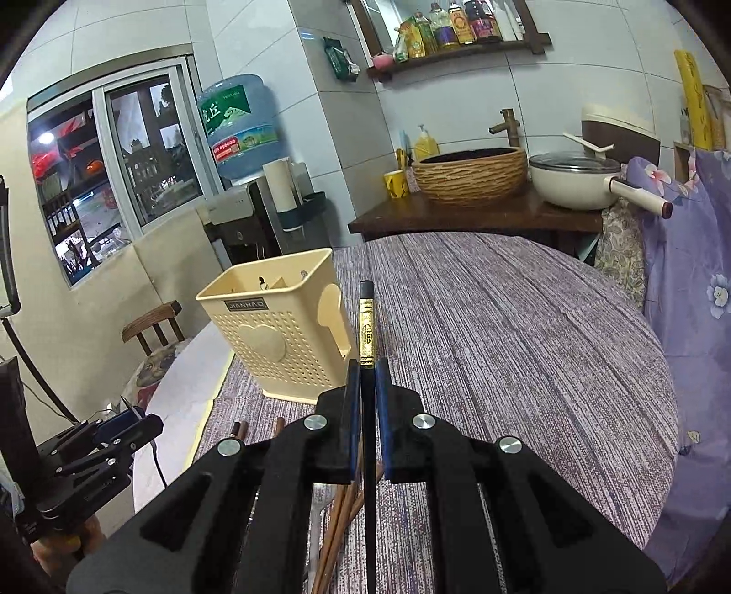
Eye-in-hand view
The estimated depth of the spot at pixel (136, 194) from the camera is 74.6 centimeters.
Looking at the spot at pixel (178, 170) and the spot at pixel (431, 338), the camera sits closer to the spot at pixel (431, 338).
The distance from the spot at pixel (431, 338) to the spot at pixel (178, 170) is 116.9 centimeters.
The distance of the spot at pixel (577, 229) from the spot at pixel (285, 441) is about 74.6 centimeters.
The actual distance between the spot at pixel (136, 194) and the spot at pixel (329, 384) is close to 106.9 centimeters.
The spot at pixel (329, 384) lies at roughly 26.7 centimeters from the camera.
